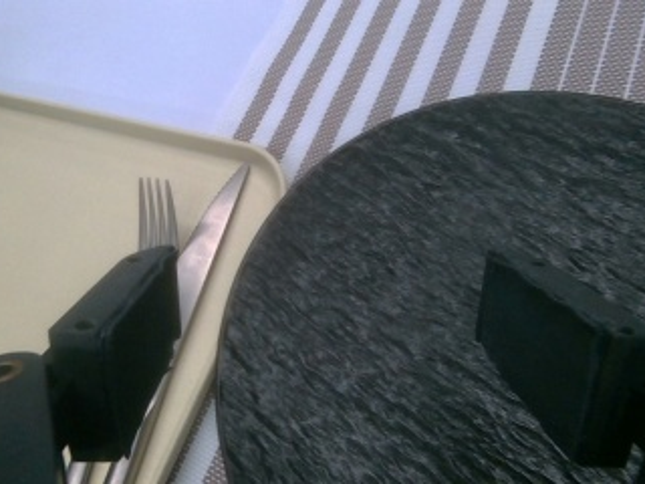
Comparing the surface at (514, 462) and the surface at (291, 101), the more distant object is the surface at (291, 101).
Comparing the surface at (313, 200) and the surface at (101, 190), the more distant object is the surface at (101, 190).
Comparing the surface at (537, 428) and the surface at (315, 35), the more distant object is the surface at (315, 35).
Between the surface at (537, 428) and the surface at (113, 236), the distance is 8.2 in.
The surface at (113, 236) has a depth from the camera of 8.9 in.
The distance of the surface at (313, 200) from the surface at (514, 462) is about 4.6 in.
